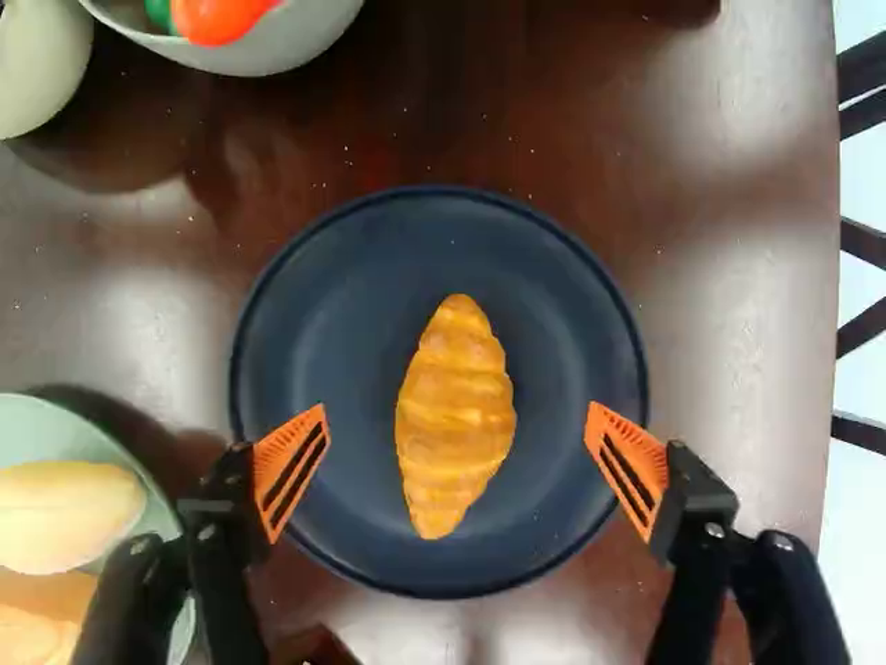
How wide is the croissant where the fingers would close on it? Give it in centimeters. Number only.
6.4
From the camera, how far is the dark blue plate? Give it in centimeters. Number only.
20.6
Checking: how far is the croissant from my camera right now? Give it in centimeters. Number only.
16.6
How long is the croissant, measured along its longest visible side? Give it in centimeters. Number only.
13.6
